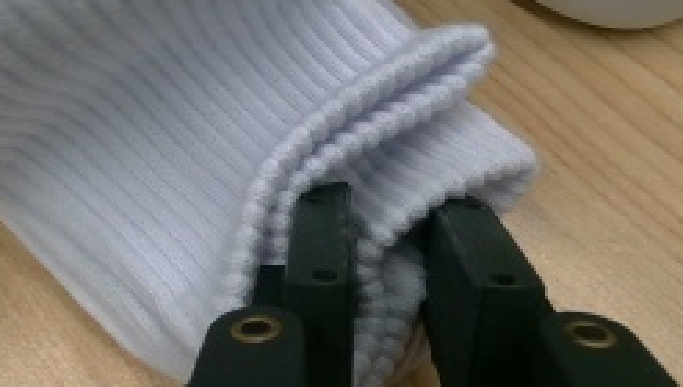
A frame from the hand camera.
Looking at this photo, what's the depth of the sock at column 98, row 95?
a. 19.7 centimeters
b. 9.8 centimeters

b

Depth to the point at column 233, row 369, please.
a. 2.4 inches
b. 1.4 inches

a

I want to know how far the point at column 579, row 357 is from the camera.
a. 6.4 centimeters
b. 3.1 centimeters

a

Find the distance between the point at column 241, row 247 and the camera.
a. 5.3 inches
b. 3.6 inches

b

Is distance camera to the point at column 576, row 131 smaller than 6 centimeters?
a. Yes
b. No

b

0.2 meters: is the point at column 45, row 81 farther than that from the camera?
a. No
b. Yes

a

